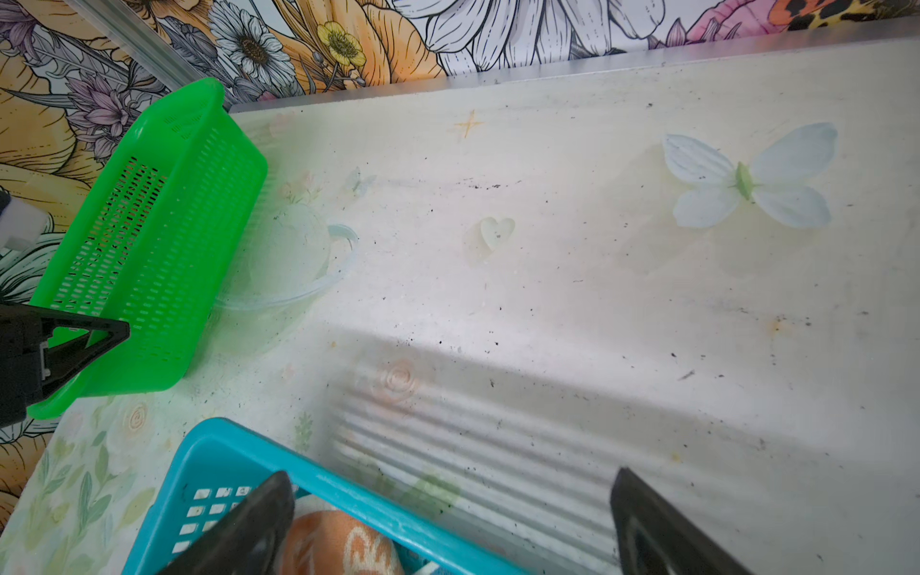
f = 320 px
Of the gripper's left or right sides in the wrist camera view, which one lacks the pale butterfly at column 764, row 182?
Left
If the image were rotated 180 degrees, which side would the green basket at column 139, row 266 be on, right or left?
Right
